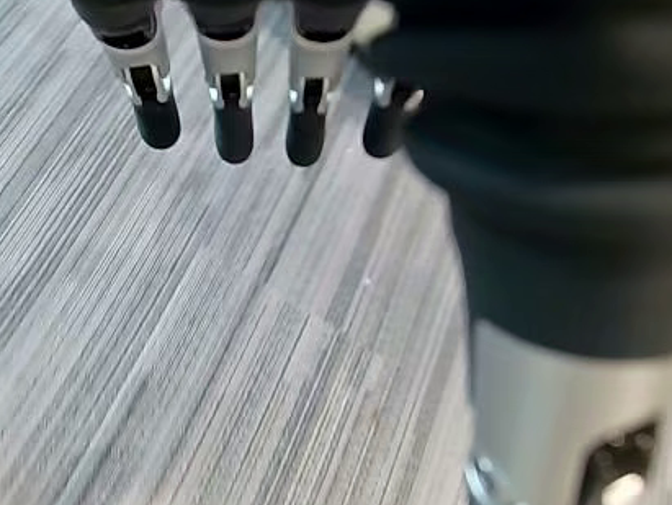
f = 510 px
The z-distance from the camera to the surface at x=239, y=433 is 0.605m.
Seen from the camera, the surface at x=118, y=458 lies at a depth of 0.541m.
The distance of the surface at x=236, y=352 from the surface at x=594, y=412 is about 0.578m.
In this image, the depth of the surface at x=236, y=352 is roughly 0.616m.
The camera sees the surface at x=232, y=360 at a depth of 0.614m.
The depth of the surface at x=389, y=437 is 0.697m.
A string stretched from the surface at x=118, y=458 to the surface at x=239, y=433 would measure 0.133m.
